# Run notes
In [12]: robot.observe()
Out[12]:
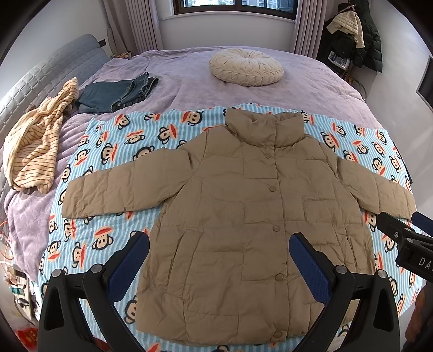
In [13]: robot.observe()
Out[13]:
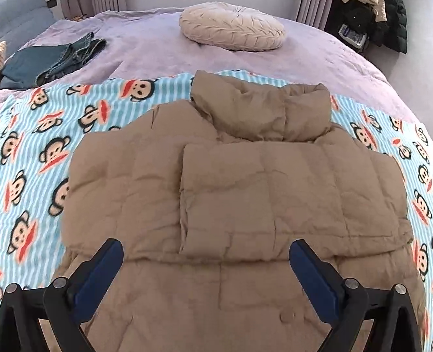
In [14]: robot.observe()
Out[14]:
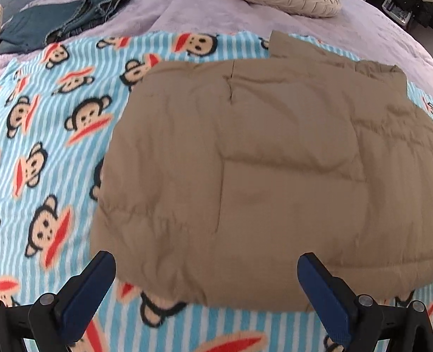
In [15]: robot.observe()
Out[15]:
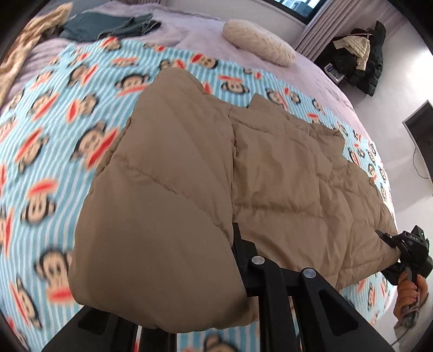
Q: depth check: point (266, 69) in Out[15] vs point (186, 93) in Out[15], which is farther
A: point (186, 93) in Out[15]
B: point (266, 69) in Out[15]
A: B: point (266, 69) in Out[15]
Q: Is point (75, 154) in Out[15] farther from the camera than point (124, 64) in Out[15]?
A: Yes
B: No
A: B: No
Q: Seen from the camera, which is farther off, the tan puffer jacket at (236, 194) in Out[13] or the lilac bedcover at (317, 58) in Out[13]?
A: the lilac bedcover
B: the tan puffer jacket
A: A: the lilac bedcover
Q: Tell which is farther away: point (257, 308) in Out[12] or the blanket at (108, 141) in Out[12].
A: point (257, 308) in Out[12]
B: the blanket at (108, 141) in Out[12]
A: B: the blanket at (108, 141) in Out[12]
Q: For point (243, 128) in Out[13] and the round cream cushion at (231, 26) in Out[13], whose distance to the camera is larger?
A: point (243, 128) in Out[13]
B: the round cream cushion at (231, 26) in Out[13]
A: B: the round cream cushion at (231, 26) in Out[13]
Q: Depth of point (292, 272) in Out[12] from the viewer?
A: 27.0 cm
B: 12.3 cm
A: A: 27.0 cm
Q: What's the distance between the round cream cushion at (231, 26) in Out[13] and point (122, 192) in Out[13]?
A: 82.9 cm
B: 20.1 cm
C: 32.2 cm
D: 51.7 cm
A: D: 51.7 cm
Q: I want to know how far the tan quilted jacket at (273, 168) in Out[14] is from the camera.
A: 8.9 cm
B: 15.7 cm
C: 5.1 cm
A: B: 15.7 cm
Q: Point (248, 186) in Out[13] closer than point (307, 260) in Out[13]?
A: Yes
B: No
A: B: No
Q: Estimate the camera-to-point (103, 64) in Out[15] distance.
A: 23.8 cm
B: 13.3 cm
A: A: 23.8 cm
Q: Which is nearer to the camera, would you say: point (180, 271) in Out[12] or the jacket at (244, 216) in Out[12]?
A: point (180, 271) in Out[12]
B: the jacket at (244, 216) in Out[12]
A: A: point (180, 271) in Out[12]
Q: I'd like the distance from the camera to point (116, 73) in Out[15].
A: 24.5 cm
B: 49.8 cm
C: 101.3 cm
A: A: 24.5 cm
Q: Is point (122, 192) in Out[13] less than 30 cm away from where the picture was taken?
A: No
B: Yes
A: B: Yes
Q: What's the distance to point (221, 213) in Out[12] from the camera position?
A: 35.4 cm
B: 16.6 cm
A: A: 35.4 cm
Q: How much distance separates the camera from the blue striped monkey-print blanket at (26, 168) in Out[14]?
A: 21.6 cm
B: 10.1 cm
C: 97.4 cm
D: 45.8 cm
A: A: 21.6 cm
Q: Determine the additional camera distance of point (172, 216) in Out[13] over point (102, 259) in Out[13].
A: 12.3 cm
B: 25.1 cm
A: A: 12.3 cm
